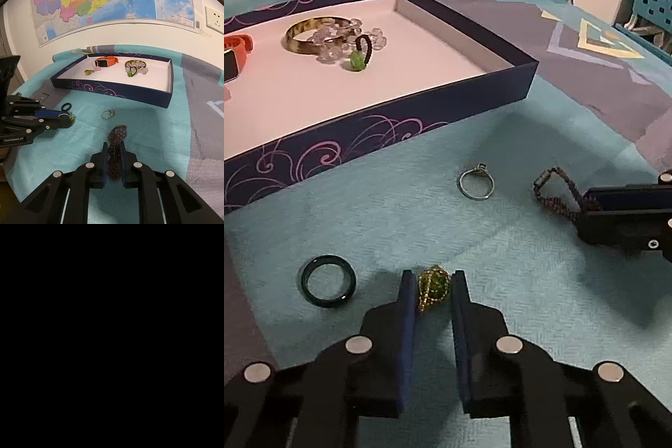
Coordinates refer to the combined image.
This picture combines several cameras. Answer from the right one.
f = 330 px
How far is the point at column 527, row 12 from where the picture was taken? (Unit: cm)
The point at column 527, row 12 appears at a camera distance of 35.6 cm.
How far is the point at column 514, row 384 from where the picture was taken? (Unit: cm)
The point at column 514, row 384 appears at a camera distance of 7.2 cm.
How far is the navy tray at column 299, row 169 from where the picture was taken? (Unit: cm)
The navy tray at column 299, row 169 appears at a camera distance of 14.3 cm.
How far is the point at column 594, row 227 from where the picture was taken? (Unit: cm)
The point at column 594, row 227 appears at a camera distance of 15.1 cm.
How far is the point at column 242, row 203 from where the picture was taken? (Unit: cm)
The point at column 242, row 203 appears at a camera distance of 13.4 cm.
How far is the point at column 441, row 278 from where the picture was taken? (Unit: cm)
The point at column 441, row 278 appears at a camera distance of 13.1 cm.
